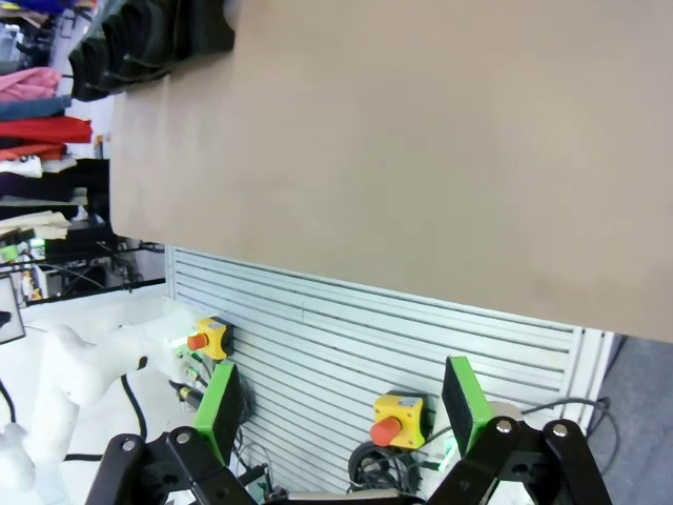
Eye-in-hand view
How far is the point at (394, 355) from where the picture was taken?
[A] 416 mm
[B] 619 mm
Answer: [B]
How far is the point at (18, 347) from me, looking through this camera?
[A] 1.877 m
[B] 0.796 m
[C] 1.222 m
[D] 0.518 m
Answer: [B]
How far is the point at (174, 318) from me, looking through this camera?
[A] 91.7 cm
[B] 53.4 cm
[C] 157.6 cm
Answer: [A]
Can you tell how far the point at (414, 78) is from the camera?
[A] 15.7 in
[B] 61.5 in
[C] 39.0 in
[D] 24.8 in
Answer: [A]
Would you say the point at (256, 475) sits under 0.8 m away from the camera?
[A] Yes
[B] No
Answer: [A]
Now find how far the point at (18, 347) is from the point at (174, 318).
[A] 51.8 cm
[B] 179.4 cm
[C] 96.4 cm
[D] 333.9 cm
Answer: [A]
